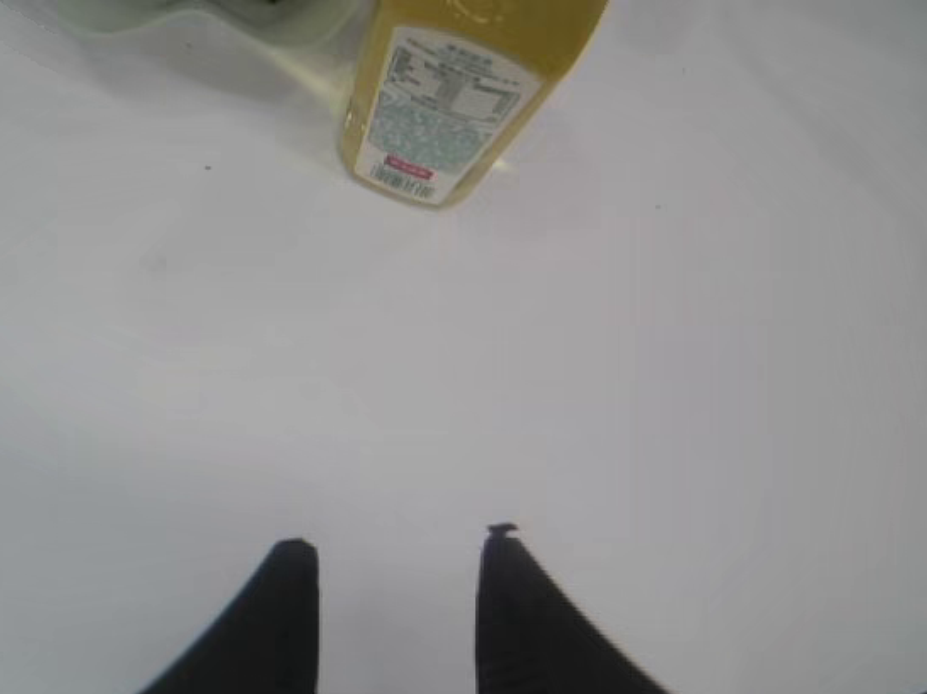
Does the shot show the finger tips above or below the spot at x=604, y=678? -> above
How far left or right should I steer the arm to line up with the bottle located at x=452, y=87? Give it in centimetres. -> right 1.6
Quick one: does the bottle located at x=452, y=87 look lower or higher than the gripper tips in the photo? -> higher
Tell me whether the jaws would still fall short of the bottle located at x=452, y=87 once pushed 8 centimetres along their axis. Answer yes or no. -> yes
